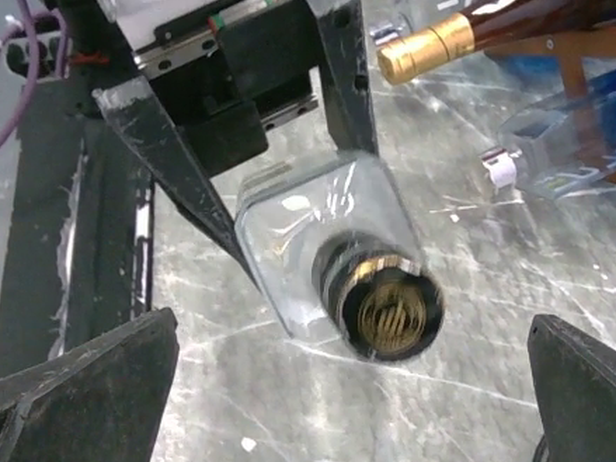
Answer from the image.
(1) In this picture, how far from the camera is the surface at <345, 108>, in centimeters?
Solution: Roughly 28.4 centimeters.
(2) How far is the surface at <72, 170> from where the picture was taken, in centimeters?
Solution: Roughly 56.8 centimeters.
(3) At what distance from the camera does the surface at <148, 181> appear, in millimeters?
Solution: Roughly 559 millimeters.
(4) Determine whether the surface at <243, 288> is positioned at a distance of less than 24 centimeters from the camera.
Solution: Nope.
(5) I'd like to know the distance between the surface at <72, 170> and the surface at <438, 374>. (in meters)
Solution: Roughly 0.366 meters.
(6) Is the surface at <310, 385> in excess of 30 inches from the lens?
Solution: Nope.
